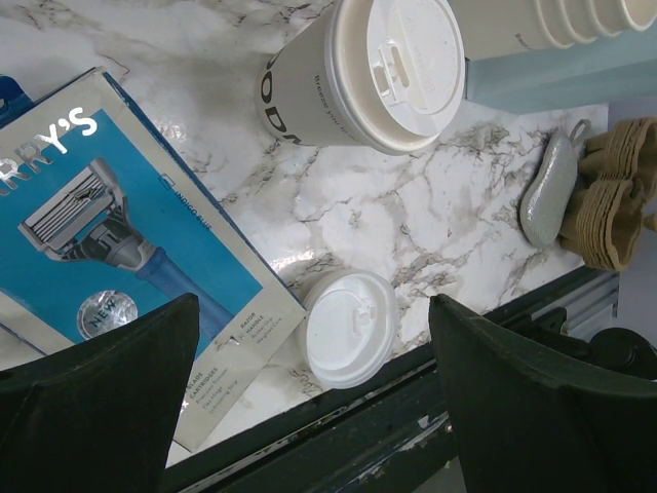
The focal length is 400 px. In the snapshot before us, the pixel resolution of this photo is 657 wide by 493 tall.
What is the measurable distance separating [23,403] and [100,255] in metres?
0.156

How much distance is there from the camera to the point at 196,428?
0.240 meters

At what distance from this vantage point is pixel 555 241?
0.570 meters

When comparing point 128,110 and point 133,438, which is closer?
point 133,438

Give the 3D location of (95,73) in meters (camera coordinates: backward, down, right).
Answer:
(-0.189, -0.084, -0.112)

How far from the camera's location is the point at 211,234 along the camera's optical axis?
0.773 ft

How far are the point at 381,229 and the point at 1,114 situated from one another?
268 mm

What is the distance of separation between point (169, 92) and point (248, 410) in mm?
225

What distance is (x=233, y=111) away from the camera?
0.266 meters

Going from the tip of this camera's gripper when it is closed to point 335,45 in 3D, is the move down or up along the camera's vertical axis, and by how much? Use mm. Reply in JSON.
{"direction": "up", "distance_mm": 111}

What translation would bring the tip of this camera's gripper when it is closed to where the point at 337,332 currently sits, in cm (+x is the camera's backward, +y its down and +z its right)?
(-16.7, 4.5, 1.1)

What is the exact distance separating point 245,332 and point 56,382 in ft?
0.611

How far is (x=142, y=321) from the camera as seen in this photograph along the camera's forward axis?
4.38 inches

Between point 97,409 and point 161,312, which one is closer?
point 97,409

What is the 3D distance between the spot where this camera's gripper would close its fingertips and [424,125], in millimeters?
112

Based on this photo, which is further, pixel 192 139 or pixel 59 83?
pixel 192 139

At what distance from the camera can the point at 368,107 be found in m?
0.187

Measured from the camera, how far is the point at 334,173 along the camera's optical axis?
32.2cm

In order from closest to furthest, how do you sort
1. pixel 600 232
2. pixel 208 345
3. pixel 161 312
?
1. pixel 161 312
2. pixel 208 345
3. pixel 600 232

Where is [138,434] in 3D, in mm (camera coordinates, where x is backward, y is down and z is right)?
(-101, 47, -49)

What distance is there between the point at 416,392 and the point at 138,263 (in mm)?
316

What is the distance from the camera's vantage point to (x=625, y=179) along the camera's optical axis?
52.0 cm

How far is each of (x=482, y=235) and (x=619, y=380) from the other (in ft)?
1.346

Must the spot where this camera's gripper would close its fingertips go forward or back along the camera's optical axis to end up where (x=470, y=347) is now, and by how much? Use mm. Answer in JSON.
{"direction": "back", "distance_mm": 44}

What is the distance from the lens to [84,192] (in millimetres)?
196

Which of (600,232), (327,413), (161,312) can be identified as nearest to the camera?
(161,312)

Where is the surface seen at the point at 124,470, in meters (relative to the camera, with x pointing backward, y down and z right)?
(-0.095, 0.052, -0.049)
